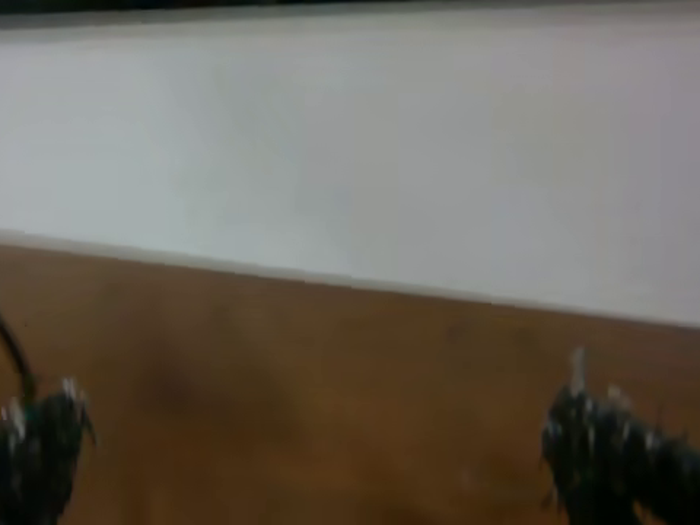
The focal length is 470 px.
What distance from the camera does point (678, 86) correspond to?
1.769 feet

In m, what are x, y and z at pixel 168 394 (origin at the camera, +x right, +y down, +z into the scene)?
(-0.213, 0.154, 0.534)

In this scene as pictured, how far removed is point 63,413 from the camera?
3.41 inches

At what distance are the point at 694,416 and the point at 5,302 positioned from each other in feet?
3.006

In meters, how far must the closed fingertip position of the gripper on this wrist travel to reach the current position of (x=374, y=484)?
0.391

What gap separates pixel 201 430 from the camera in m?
0.490

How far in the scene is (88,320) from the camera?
654 mm

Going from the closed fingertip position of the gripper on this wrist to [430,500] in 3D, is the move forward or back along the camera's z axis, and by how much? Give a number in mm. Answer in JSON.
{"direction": "forward", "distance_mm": 338}

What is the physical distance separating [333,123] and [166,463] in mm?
450

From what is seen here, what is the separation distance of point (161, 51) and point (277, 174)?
0.230 meters

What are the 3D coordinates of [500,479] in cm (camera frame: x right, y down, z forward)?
(13.8, 20.1, 45.4)

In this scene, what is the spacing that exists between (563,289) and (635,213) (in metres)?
0.129

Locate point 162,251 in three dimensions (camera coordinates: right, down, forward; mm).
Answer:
(-324, -19, 787)

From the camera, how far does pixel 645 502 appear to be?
75mm

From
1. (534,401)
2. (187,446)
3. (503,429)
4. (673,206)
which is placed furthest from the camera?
(673,206)

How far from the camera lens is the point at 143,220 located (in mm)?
762

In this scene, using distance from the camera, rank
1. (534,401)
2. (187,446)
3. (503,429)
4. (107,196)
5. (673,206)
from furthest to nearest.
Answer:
1. (107,196)
2. (673,206)
3. (534,401)
4. (503,429)
5. (187,446)

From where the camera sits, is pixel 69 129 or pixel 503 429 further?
pixel 69 129

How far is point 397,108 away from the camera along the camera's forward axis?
0.602 meters

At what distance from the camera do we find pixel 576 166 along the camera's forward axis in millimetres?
597

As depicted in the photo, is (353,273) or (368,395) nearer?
(368,395)

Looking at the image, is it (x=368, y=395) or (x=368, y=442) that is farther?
(x=368, y=395)

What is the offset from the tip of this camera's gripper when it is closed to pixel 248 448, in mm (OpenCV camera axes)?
(-94, 155, 380)

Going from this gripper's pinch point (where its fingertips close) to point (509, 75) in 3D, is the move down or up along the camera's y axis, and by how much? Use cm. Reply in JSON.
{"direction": "up", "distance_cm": 25.0}

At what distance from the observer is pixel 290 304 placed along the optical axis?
0.693 m

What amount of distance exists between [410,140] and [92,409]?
0.503 meters
